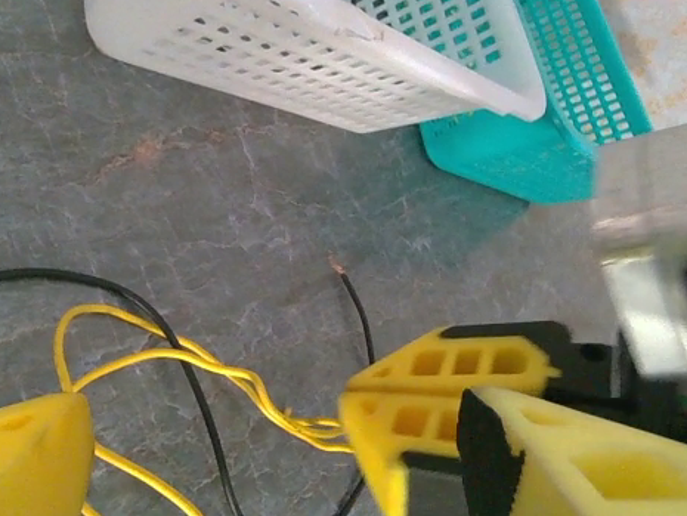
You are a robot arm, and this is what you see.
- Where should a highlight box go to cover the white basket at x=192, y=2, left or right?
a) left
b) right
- a
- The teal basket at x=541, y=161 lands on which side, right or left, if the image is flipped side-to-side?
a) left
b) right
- a
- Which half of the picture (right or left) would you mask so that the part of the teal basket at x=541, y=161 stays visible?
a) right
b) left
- b
